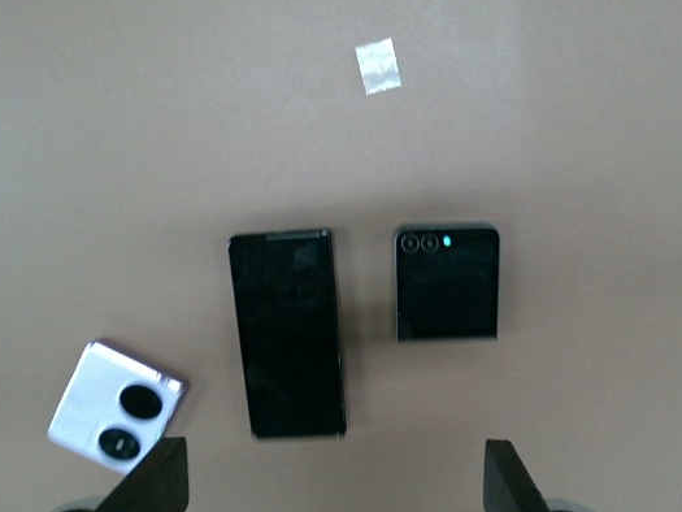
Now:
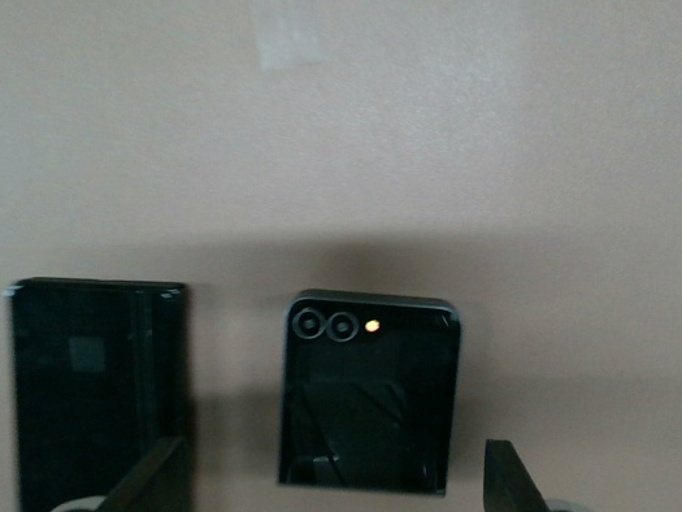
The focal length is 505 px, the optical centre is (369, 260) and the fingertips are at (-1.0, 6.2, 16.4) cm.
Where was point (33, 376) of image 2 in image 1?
[246, 294]
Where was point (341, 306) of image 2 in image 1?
[427, 231]
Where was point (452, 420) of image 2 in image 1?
[498, 293]
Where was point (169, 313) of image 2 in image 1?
[324, 246]
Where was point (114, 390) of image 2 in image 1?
[295, 296]
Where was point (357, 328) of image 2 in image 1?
[438, 243]
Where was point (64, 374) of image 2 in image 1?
[265, 290]
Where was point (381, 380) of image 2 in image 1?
[455, 273]
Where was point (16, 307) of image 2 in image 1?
[231, 251]
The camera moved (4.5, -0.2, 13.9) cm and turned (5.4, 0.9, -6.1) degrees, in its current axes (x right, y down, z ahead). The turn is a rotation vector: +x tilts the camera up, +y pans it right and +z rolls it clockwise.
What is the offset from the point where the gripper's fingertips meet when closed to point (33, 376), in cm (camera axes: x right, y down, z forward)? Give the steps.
Same point in image 1: (246, 294)
Lens distortion: small
Corrected for the turn = (246, 294) rotated by (-5.4, -0.9, 6.1) degrees = (231, 328)
Shift in x = 231 - 33 = 198 px
Pixels from centre = 231 - 369 = -138 px
Depth = (focal length * move right - pixels from centre * move ahead) / shift = (505 * 4.5 - (-138) * 13.9) / 198 = (2272.5 - (-1918.2)) / 198 = 4190.7 / 198 = 21.2 cm
Right of the camera: about -14.3 cm
Down from the camera: about 4.9 cm
From the fingertips = (right, down, depth) - fingertips = (-14.3, 4.9, 21.2) - (-1.0, 6.2, 16.4) = (-13.3, -1.3, 4.8) cm
Between the fingers? no
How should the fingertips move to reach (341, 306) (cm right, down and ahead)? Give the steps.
Same point in image 1: (427, 231)
Lens distortion: small
Corrected for the turn = (427, 231) rotated by (-5.4, -0.9, 6.1) degrees = (419, 284)
Shift in x = 419 - 341 = 78 px
Pixels from centre = 419 - 369 = 50 px
Depth = (focal length * move right - pixels from centre * move ahead) / shift = (505 * 4.5 - 50 * 13.9) / 78 = (2272.5 - 695) / 78 = 1577.5 / 78 = 20.2 cm
Right of the camera = (x - centre x) * depth / focal length = (341 - 369) * 20.2 / 505 = -1.1 cm
Down from the camera = (y - centre y) * depth / focal length = (306 - 260) * 20.2 / 505 = 1.8 cm
From the fingertips = (right, down, depth) - fingertips = (-1.1, 1.8, 20.2) - (-1.0, 6.2, 16.4) = (-0.1, -4.4, 3.8) cm
Between the fingers? no
